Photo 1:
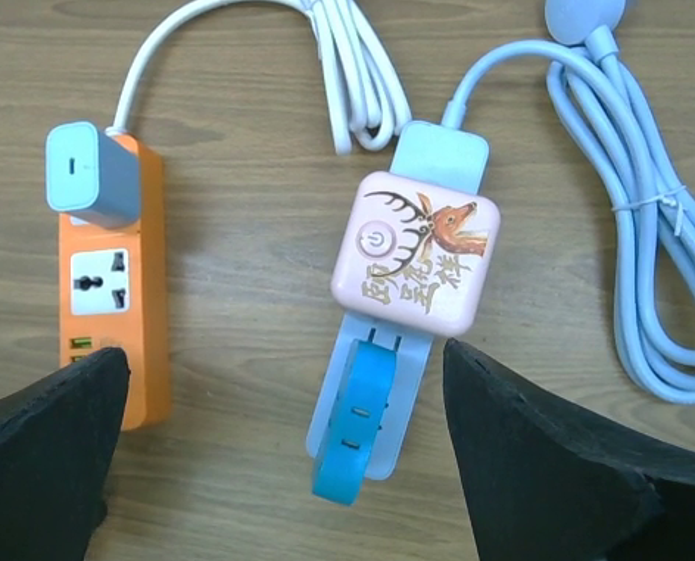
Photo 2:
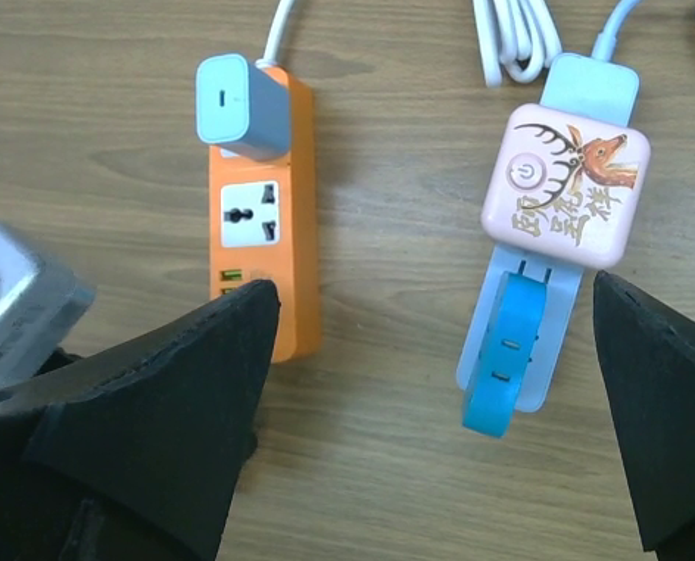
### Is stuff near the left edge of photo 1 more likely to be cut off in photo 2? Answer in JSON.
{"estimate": "no"}

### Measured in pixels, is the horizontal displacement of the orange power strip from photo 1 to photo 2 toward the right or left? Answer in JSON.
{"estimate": "right"}

